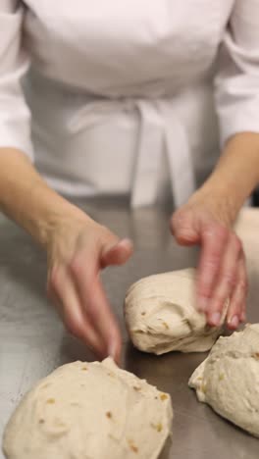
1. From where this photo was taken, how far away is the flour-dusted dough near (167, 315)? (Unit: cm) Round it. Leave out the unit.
145
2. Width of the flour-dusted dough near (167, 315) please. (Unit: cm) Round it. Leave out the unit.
14
